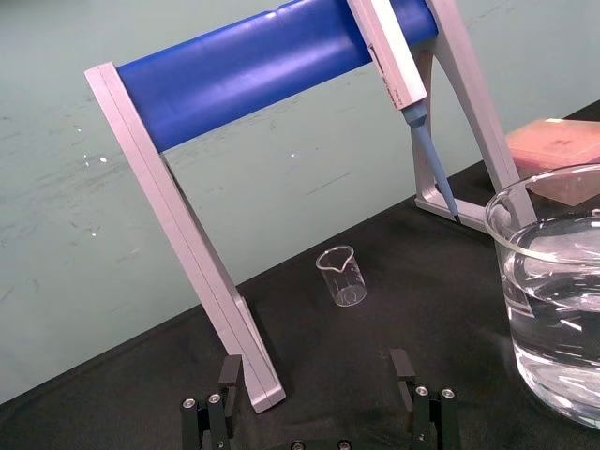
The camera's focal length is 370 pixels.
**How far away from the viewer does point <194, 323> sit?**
Point <194, 323> sits about 0.434 meters away.

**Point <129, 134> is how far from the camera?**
It's 0.249 meters away.

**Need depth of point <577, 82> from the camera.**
Around 0.883 meters.

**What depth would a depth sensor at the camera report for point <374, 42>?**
About 0.254 meters.

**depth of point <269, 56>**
0.263 meters, roughly.

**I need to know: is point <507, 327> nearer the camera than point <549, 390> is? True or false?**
false

